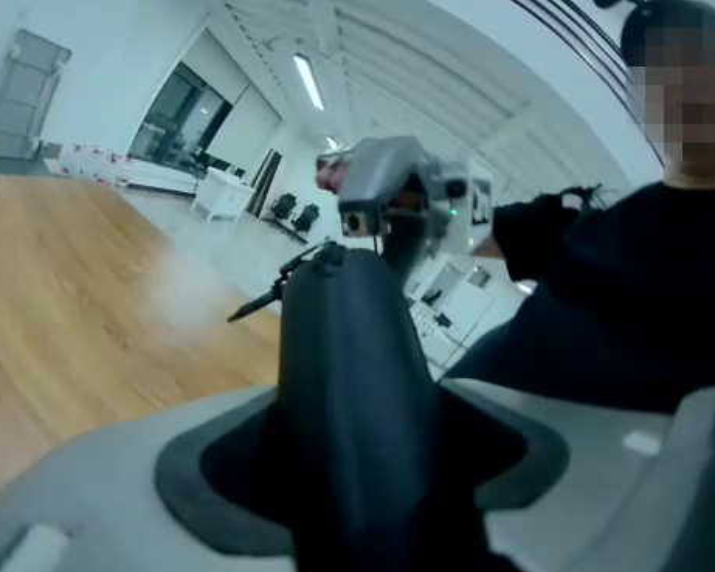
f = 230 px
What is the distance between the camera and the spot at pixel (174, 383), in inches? 10 in
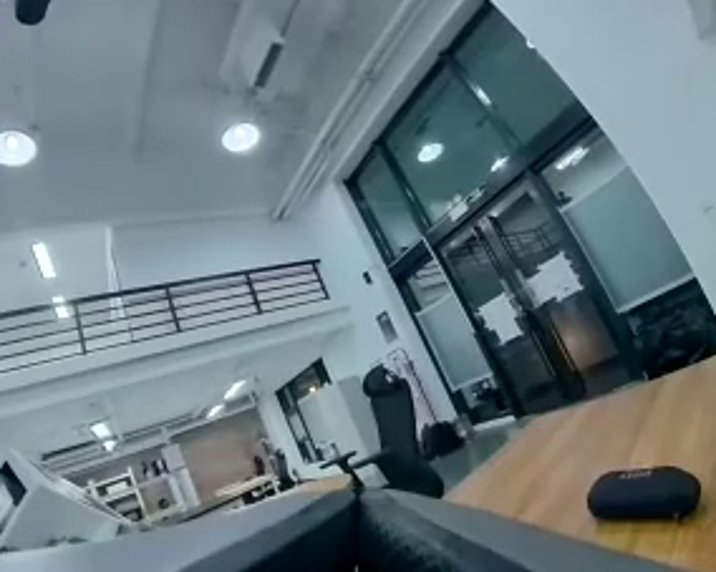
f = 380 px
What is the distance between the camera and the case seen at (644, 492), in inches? 14 in
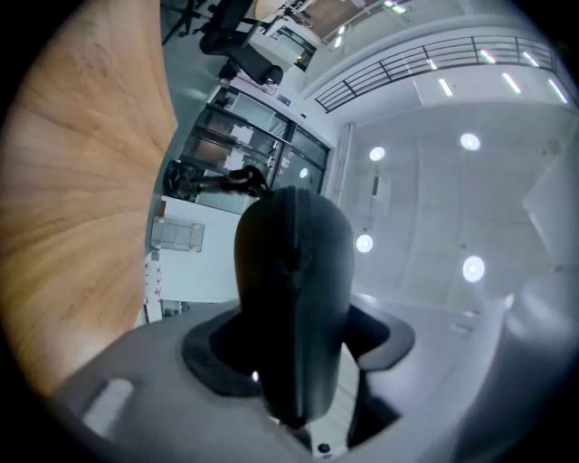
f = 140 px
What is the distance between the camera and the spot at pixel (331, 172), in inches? 174 in
